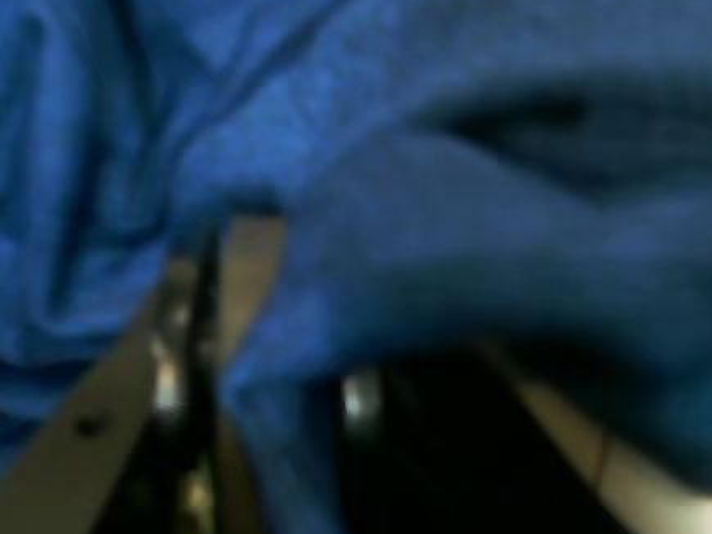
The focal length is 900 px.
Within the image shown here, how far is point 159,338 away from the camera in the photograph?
9.5 centimetres

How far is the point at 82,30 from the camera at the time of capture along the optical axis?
0.149 meters

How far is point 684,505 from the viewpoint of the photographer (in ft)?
0.543

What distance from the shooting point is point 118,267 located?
155mm

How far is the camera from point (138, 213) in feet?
0.501

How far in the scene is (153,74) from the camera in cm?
15.3
